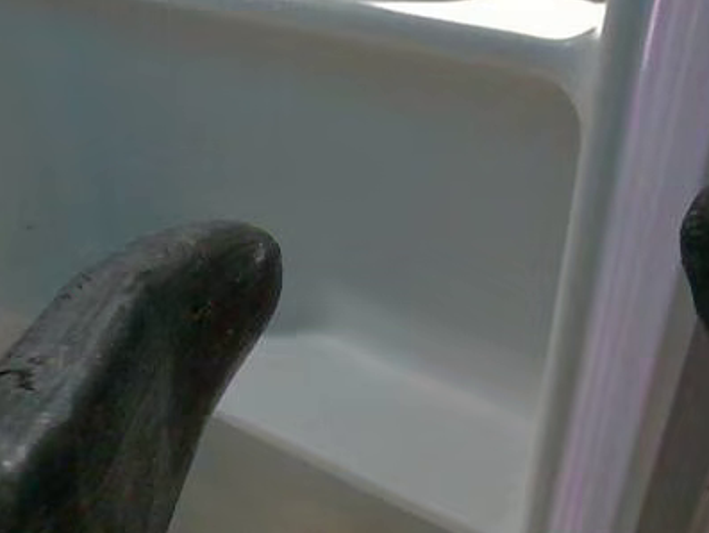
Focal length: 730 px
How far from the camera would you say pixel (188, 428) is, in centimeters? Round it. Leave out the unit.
8

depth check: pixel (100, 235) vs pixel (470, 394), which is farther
pixel (100, 235)

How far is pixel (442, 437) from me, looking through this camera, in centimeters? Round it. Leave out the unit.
34

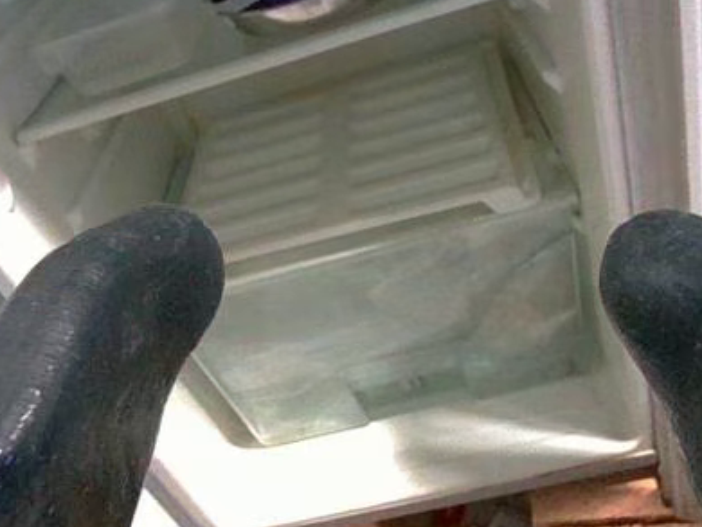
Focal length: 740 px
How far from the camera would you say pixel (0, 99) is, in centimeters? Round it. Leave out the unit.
52

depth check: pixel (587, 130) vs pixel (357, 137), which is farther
pixel (357, 137)

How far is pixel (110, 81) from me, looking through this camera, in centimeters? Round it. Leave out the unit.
53

